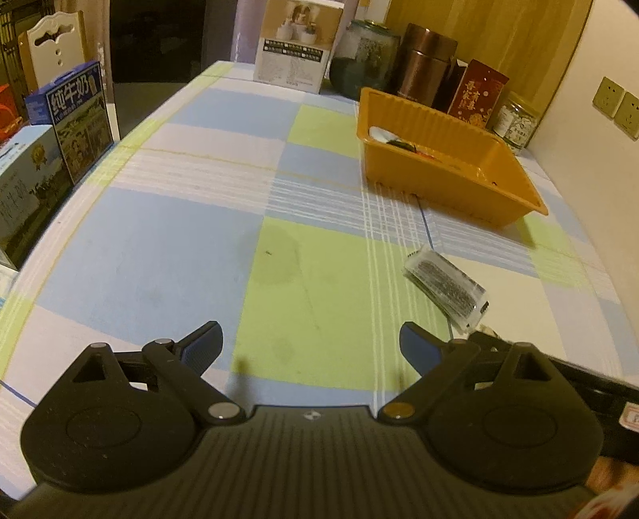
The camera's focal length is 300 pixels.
- Quick one: depth of pixel (182, 32)?
(A) 1107 millimeters
(B) 2210 millimeters
(C) 555 millimeters
- (C) 555 millimeters
- Determine whether pixel (150, 51) is positioned farther from the camera than pixel (203, 356).
(A) No
(B) Yes
- (B) Yes
- Could you estimate how far pixel (456, 134) is from the camera?
(A) 435 millimeters
(B) 628 millimeters
- (A) 435 millimeters
- Distance between pixel (285, 63) and pixel (150, 51) please
(A) 456 millimeters
(B) 212 millimeters
- (A) 456 millimeters
- Estimate the true distance between pixel (172, 176) and pixel (203, 356).
(A) 235 millimeters
(B) 138 millimeters
- (A) 235 millimeters
- Which is nearest the camera out of pixel (471, 42) and pixel (172, 176)?
(A) pixel (471, 42)
(B) pixel (172, 176)
- (B) pixel (172, 176)
